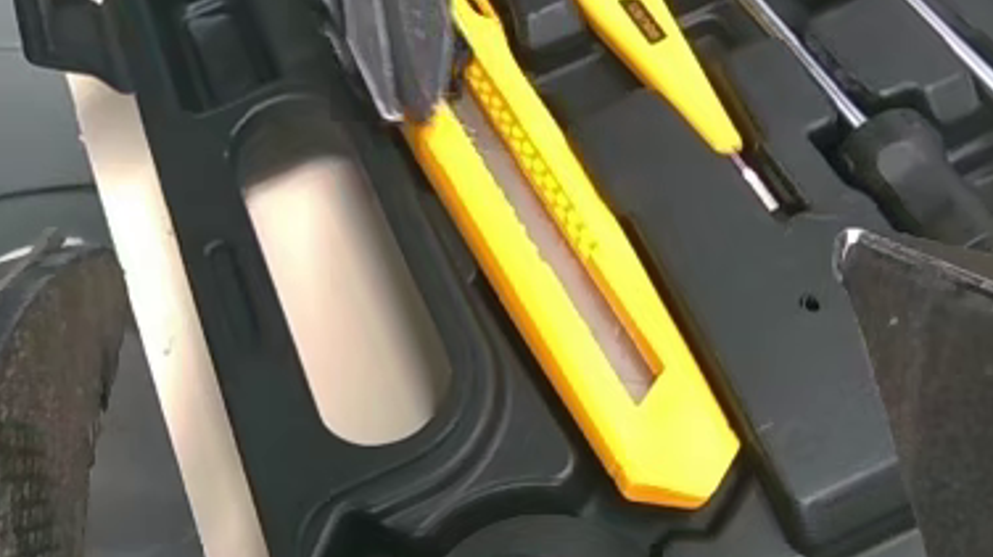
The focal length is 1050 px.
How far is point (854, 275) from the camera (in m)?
0.098
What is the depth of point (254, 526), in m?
0.194
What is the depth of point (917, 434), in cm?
8.7
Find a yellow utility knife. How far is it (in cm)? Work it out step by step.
Position in the image: (558, 257)
Endpoints: (498, 289), (617, 220)
Size in pixels = sqrt((617 - 498)**2 + (289 - 220)**2) = 138 px
Physical size ~ 2.7 cm
Distance = focal length * physical size / size in pixels = 1050 * 2.7 / 138 = 20.5 cm
